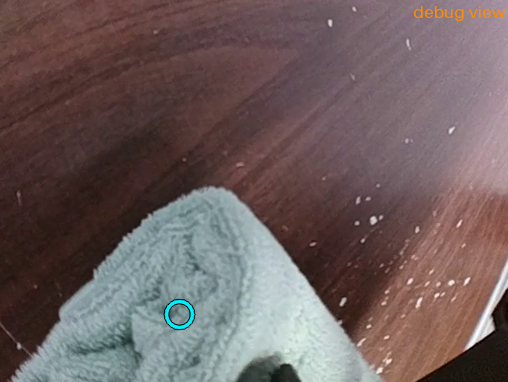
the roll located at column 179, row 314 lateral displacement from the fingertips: Left: 1.7 cm.
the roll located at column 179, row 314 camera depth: 7.9 cm.
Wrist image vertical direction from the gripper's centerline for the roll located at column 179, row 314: Up.
